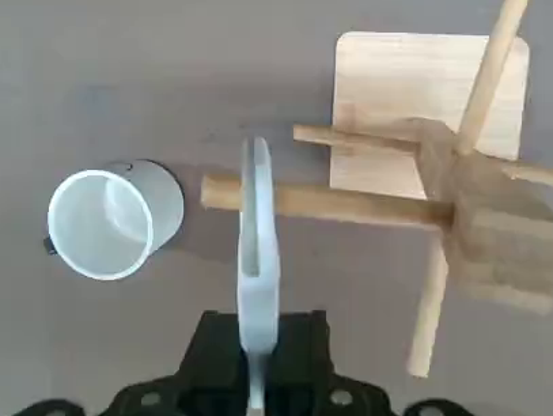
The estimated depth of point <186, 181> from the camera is 51.3 centimeters.
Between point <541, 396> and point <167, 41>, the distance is 48.1 centimeters.
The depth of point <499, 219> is 13.3 centimeters.
